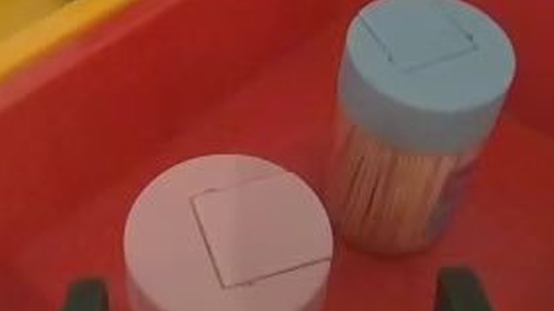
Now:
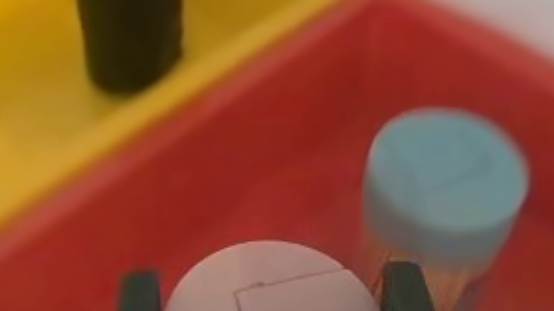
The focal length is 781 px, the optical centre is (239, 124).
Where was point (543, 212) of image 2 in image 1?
[529, 116]
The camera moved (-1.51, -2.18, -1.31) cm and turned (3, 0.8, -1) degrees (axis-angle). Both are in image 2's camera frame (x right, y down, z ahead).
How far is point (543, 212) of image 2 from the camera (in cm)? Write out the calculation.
Same point in image 1: (529, 116)
Lens distortion: small
Corrected for the turn = (529, 116) rotated by (-3, -0.8, 1) degrees = (517, 162)
Disparity in y = 162 - 212 = -50 px
Pixels from centre = 162 - 124 = 38 px
Depth = (focal length * move down - pixels from centre * move ahead) / disparity = (781 * (-2.18) - 38 * (-1.31)) / (-50) = (-1702.58 - (-49.78)) / (-50) = -1652.8 / (-50) = 33.1 cm
